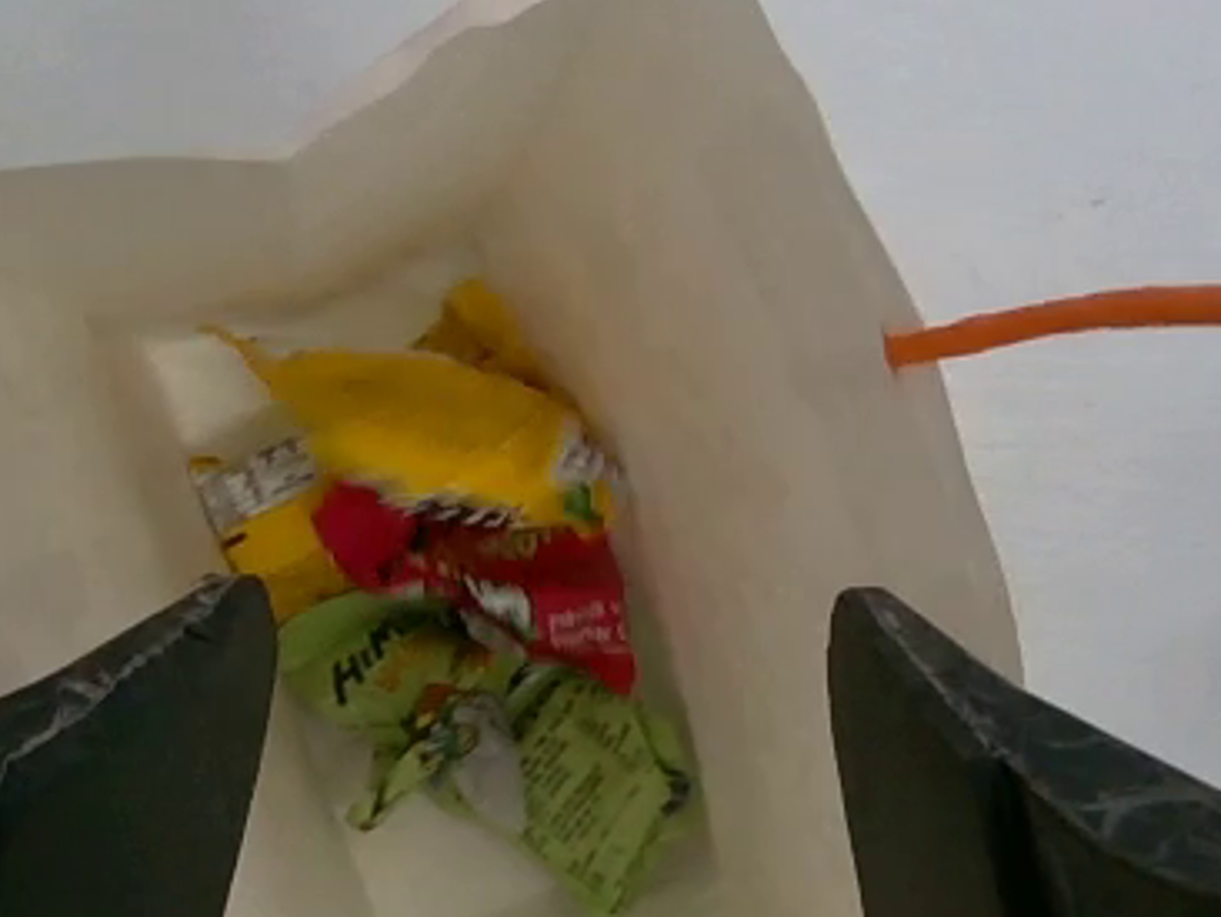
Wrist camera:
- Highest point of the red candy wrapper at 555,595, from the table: 0.039 meters
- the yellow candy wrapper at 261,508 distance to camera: 0.388 meters
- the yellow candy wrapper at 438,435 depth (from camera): 0.360 meters
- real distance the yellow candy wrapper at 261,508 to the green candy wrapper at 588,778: 0.129 meters
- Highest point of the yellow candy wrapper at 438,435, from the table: 0.063 meters
